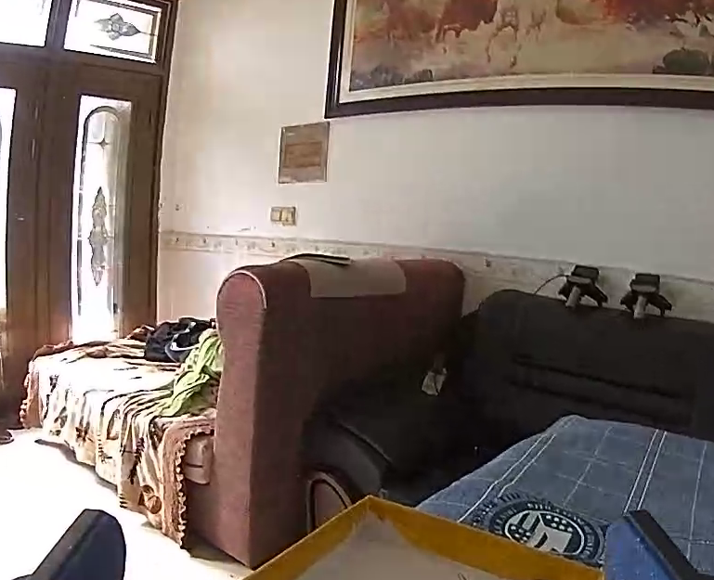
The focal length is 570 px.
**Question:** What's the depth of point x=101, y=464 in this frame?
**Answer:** Approximately 199.4 centimetres.

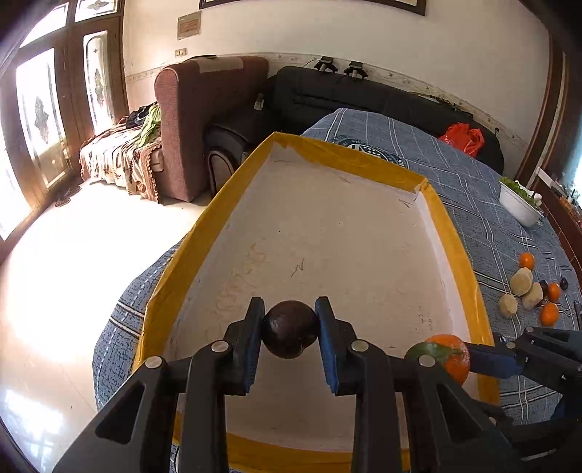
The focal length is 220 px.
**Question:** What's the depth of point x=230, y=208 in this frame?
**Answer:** Approximately 19.3 centimetres.

